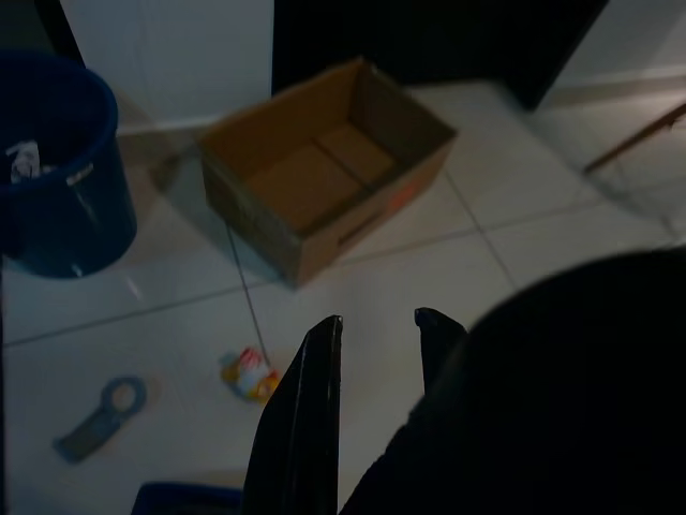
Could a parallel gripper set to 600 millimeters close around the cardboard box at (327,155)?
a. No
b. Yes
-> b.
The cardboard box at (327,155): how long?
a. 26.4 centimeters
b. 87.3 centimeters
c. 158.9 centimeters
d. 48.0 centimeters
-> d.
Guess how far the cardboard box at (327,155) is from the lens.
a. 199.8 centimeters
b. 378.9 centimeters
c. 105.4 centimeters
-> c.
